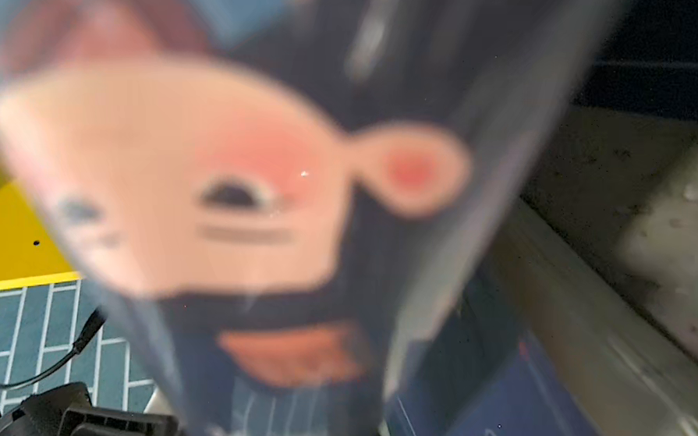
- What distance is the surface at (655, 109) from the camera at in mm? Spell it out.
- One hundred twenty-four millimetres.
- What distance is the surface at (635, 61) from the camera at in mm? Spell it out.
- One hundred twenty-five millimetres.
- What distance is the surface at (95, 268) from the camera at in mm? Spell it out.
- Sixty-three millimetres.
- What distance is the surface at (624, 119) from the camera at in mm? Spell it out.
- One hundred thirty-four millimetres.
